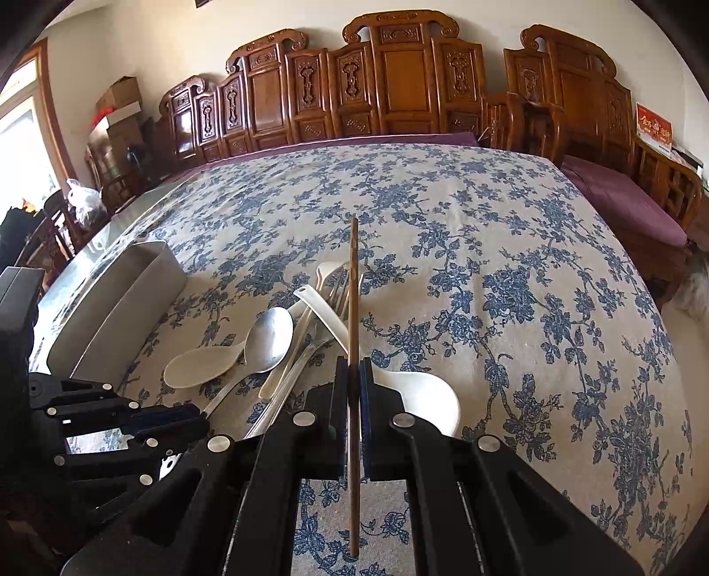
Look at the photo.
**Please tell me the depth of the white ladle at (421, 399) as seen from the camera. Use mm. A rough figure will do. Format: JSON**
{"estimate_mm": 144}

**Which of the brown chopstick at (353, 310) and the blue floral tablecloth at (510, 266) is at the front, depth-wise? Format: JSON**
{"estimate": "brown chopstick"}

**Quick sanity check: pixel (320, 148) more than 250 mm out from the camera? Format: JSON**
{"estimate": true}

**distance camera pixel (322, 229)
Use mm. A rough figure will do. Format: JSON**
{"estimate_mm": 308}

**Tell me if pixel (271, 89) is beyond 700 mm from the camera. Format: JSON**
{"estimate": true}

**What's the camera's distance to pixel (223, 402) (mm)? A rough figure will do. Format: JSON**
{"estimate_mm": 170}

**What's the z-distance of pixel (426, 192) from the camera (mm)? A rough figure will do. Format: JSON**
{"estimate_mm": 342}

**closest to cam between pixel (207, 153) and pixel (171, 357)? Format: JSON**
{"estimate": "pixel (171, 357)"}

